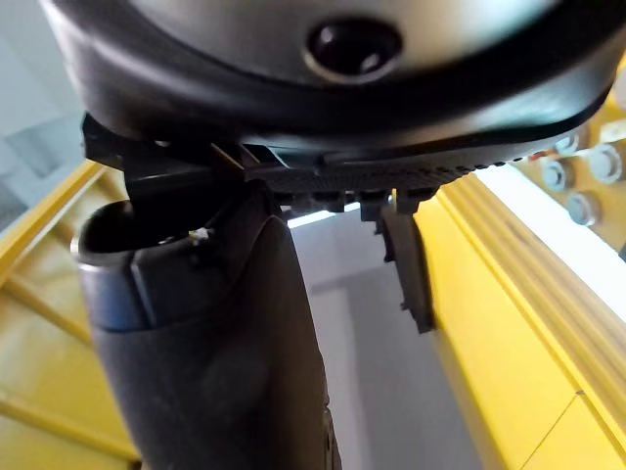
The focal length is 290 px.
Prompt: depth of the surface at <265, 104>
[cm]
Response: 5.2 centimetres or so.

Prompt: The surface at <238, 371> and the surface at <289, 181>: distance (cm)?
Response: They're about 5.3 centimetres apart.

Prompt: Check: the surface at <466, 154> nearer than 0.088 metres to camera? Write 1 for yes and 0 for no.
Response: 1

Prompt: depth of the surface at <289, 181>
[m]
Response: It's about 0.090 metres away.

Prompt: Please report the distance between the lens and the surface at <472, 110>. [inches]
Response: The surface at <472, 110> sits about 2.1 inches away.

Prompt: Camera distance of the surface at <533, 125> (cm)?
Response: I'd say 6.2 centimetres.

